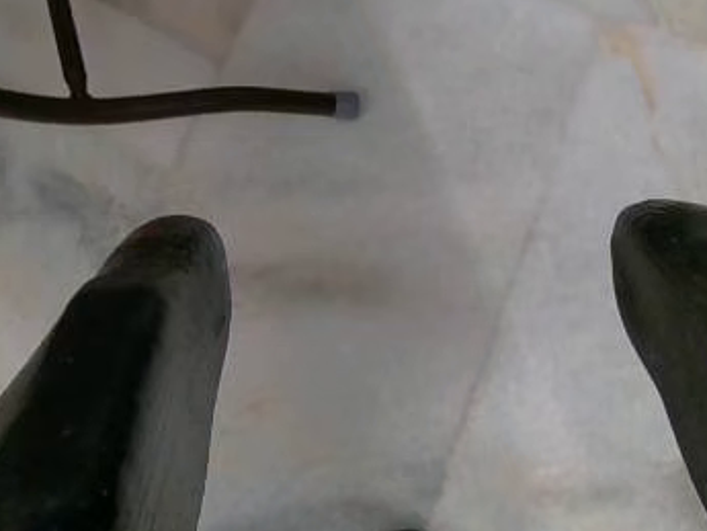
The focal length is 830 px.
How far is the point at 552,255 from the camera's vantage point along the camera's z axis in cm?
69.7

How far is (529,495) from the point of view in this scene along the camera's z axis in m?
0.661

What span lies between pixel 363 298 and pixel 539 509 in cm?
21.5

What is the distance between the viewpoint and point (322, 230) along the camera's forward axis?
73.3 centimetres

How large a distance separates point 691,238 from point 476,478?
1.995 ft

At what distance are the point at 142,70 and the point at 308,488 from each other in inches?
16.85

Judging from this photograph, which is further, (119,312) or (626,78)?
(626,78)

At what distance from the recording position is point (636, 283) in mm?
99

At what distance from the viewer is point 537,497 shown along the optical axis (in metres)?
0.660

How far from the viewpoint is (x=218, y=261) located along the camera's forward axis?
101mm

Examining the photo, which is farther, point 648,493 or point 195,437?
point 648,493

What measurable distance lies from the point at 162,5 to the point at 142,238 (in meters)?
0.792

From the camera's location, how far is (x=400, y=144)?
2.425 feet

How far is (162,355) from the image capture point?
0.069 meters

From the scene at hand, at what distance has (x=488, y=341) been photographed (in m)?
0.690

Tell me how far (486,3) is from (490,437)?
1.283 feet

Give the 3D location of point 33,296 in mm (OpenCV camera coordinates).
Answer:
(-298, 28, 769)

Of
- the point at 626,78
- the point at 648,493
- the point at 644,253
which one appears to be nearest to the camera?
the point at 644,253

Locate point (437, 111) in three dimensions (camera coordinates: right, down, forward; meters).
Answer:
(0.076, -0.140, 0.740)

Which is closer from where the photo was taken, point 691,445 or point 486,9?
point 691,445

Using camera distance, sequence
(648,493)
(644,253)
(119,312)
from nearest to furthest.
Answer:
(119,312)
(644,253)
(648,493)

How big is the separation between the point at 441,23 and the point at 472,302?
265mm

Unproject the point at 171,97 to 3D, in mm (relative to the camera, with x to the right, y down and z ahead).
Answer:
(-149, -137, 661)
